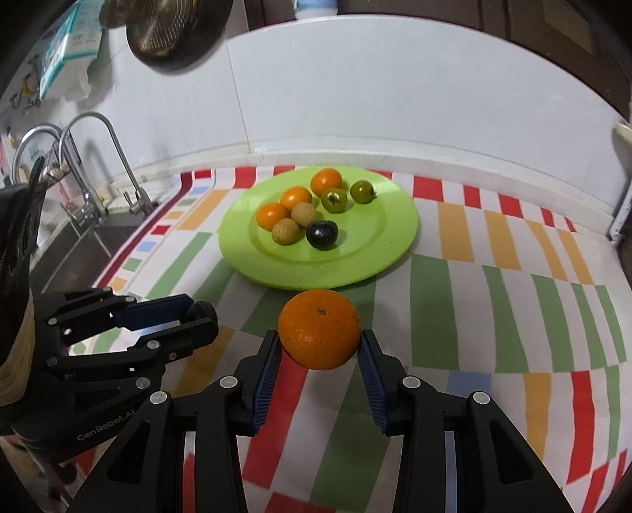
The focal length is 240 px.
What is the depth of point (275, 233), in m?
0.238
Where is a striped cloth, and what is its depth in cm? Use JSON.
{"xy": [501, 302], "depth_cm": 17.8}
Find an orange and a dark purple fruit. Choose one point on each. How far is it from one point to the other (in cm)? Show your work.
Orange: at (319, 323), depth ≈ 10.4 cm
Dark purple fruit: at (321, 234), depth ≈ 22.2 cm
Difference across the image ≈ 5.7 cm
Depth difference = 22.2 - 10.4 = 11.8 cm
Straight-line distance = sqrt(difference across the image^2 + depth difference^2) = sqrt(5.7^2 + 11.8^2) = 13.1 cm
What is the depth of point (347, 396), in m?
0.148
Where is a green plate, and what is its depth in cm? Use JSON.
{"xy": [378, 230], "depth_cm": 24.3}
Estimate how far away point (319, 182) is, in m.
0.277
